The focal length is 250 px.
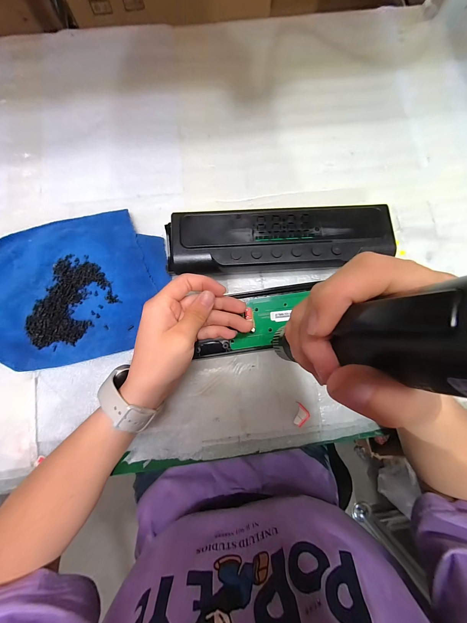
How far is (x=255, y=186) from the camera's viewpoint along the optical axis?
32.5 centimetres

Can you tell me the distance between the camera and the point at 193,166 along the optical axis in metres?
0.324

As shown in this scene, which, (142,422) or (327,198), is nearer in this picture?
(142,422)

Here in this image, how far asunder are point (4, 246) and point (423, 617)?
19.95 inches

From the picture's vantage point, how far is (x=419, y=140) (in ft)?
1.106

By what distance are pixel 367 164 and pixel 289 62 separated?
18.6 cm

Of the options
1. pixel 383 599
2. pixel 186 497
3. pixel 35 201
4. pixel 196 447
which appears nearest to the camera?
pixel 383 599

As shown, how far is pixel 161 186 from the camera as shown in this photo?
31.9 cm

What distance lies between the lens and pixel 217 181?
0.325 m

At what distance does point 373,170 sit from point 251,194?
16.7cm

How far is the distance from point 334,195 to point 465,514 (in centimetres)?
34.8

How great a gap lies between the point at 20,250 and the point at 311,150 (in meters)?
0.384

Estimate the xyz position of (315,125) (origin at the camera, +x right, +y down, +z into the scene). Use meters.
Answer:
(0.110, -0.251, 0.338)

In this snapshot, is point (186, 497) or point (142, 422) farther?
point (186, 497)

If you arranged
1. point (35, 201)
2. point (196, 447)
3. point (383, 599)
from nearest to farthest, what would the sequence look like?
point (383, 599) → point (196, 447) → point (35, 201)

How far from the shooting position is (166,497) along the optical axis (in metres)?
0.372

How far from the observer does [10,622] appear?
19.0 cm

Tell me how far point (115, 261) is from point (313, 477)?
400 millimetres

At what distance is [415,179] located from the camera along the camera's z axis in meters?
0.326

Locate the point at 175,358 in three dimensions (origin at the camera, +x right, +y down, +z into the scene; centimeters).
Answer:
(-4.9, 4.0, 21.5)

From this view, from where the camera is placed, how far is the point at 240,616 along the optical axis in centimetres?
18.1

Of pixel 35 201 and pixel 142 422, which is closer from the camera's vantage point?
pixel 142 422

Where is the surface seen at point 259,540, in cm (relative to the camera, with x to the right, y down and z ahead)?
(2.4, 20.6, 22.7)
